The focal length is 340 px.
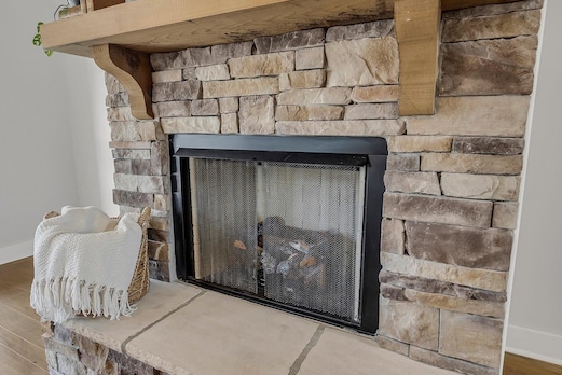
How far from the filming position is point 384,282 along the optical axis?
1.10 metres

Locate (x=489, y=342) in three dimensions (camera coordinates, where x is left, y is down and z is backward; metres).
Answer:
(-0.61, 0.45, -0.97)

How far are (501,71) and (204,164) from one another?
3.76 feet

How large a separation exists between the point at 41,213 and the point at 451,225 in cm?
301

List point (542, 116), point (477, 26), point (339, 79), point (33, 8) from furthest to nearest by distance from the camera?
1. point (33, 8)
2. point (542, 116)
3. point (339, 79)
4. point (477, 26)

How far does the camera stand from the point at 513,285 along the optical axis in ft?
4.82

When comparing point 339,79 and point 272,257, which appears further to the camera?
point 272,257

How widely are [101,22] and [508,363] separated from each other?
2.06 metres

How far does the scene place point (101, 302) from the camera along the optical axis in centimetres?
134

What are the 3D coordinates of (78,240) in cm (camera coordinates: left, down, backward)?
(73, 19, -127)

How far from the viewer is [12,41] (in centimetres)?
252

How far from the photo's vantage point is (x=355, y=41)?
1033 millimetres

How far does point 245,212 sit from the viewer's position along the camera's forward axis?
1.46 metres

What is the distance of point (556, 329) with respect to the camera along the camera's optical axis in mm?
1408

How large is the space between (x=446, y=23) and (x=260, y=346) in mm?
1148

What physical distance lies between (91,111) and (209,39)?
6.22 feet

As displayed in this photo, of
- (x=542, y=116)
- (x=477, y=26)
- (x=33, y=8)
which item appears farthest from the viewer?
(x=33, y=8)

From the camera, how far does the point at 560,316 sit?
1.39m

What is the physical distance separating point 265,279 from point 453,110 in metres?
0.96

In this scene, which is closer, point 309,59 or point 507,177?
point 507,177

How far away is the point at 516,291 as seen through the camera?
4.83ft

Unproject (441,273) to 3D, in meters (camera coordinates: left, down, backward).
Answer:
(-0.48, 0.26, -1.00)

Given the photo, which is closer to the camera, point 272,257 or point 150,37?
point 150,37
